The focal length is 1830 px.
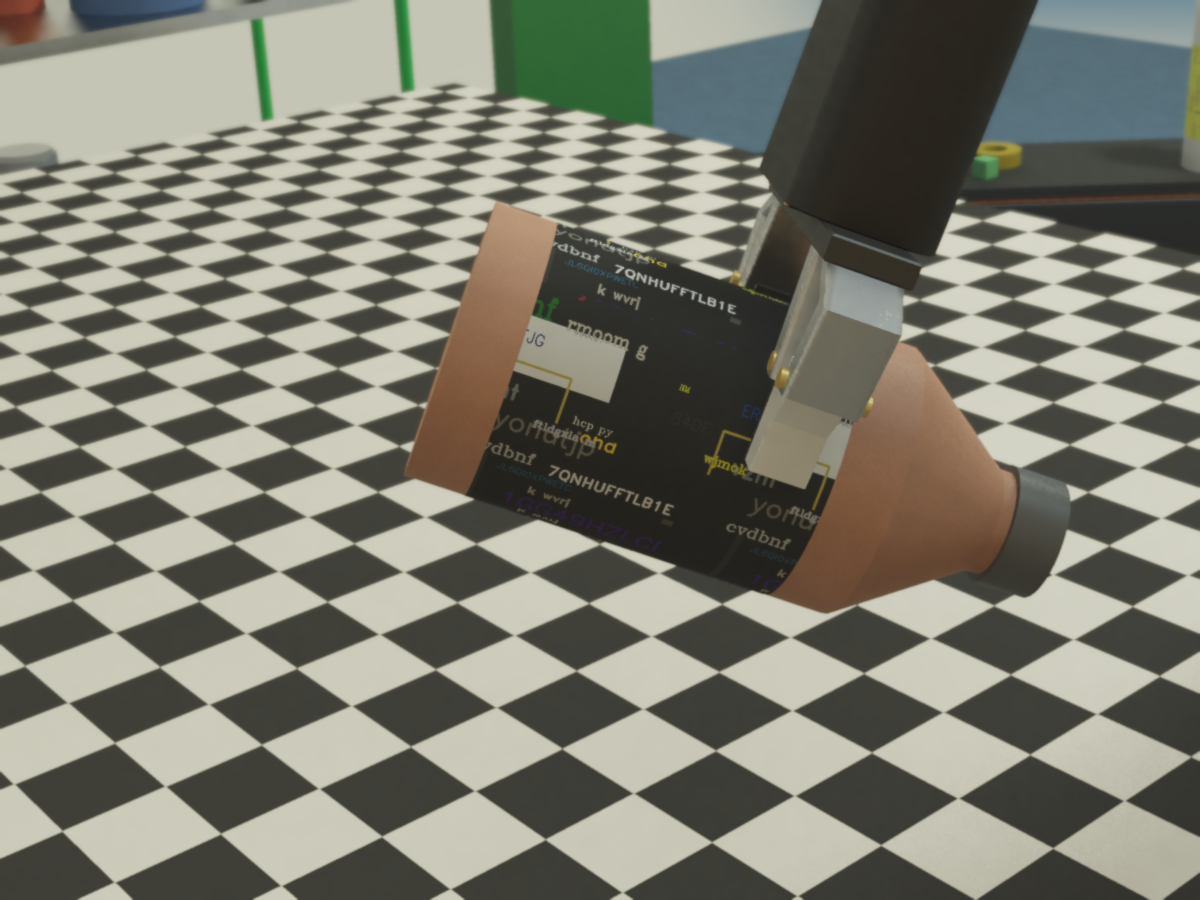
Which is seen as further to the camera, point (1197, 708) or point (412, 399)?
point (412, 399)

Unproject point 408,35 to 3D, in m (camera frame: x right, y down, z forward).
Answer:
(-0.161, -0.349, 1.538)

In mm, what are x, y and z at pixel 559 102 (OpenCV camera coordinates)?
(-61, -521, 2740)

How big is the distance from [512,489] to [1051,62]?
5.531 m

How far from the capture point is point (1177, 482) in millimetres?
670

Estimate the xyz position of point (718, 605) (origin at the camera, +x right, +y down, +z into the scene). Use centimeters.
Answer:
(3.9, 5.1, 59.6)

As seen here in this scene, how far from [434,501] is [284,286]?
283 millimetres

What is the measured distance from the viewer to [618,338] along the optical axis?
402mm

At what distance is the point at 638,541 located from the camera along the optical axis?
0.422 m

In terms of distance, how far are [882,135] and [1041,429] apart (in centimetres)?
36.2

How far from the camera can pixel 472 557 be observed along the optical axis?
0.635 m

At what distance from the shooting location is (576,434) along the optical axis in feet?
1.321

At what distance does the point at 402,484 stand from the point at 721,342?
30.6cm

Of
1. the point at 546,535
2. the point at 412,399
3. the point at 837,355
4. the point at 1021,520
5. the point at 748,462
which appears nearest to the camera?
the point at 837,355

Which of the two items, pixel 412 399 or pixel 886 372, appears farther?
pixel 412 399

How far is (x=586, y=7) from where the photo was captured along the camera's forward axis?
8.932 ft

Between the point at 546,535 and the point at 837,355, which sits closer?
the point at 837,355

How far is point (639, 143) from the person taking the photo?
3.840 feet

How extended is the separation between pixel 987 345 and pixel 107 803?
45.6cm

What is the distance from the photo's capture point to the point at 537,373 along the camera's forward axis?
39.9cm

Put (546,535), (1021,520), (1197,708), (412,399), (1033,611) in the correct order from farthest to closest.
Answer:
(412,399) → (546,535) → (1033,611) → (1197,708) → (1021,520)

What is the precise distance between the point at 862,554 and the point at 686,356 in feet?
0.198

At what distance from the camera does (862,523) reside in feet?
1.343
